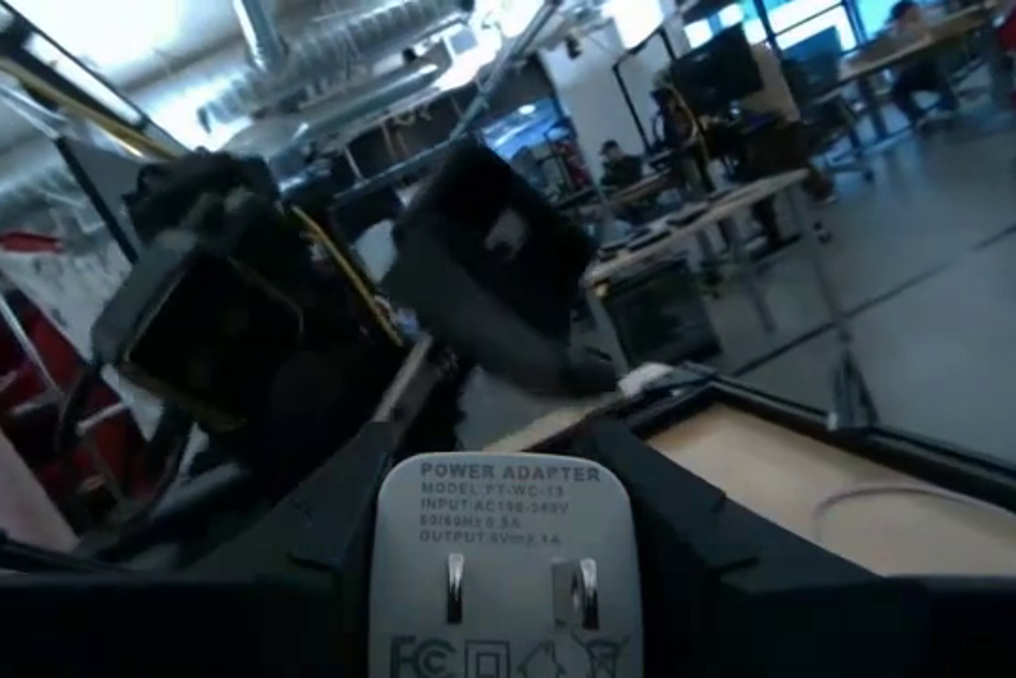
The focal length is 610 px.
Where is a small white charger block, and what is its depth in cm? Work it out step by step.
Position in the image: (505, 581)
Opposite edges: (373, 565), (636, 565)
Apparent span = 636 - 373 = 263 px
Real span ≈ 3.1 cm
Distance = focal length × real span / apparent span = 610 × 3.1 / 263 = 7.2 cm
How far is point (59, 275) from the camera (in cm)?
232.8
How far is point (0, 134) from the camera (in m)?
3.727
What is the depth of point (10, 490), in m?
1.858
